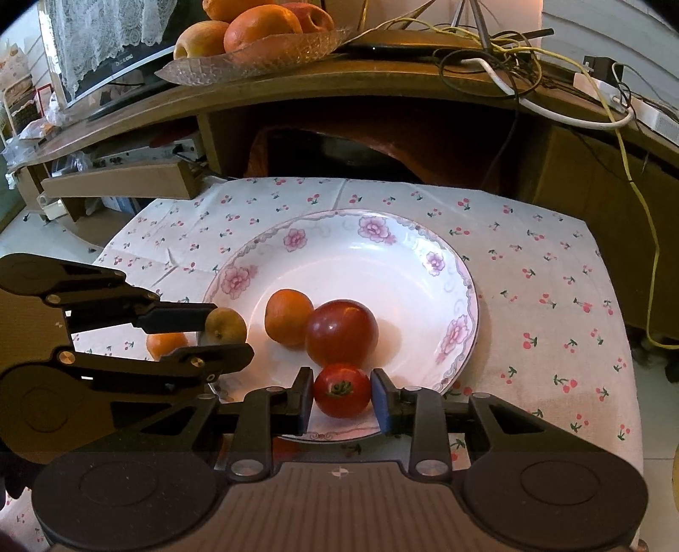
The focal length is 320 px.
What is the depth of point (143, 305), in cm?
14.6
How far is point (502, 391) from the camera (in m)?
0.174
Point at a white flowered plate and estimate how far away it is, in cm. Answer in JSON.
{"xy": [382, 261], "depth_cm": 24.2}
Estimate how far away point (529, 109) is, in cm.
21.5
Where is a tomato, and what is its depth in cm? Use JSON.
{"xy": [340, 386], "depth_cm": 13.4}
